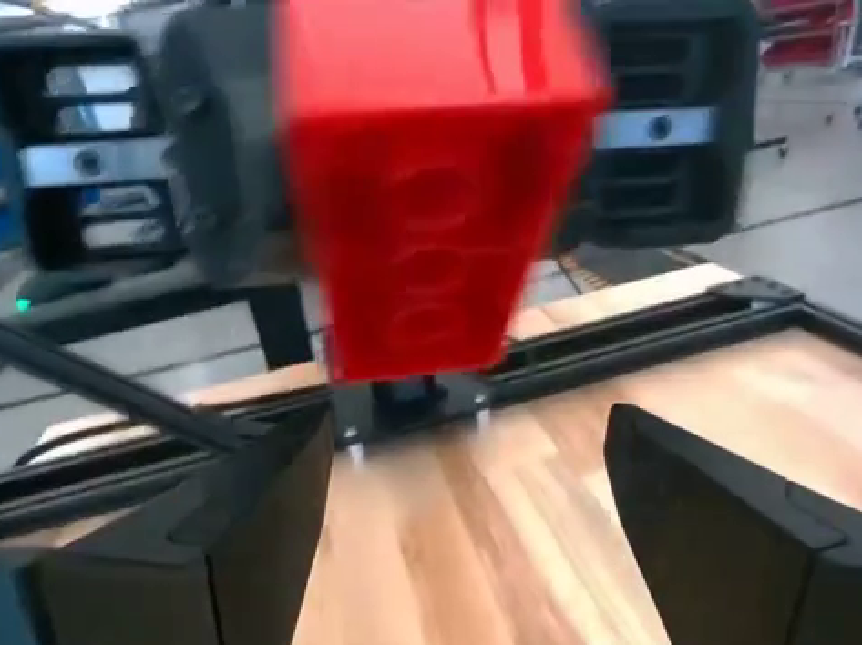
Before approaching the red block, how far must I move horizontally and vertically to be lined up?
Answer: Left 0.7 centimetres, then up 5.7 centimetres.
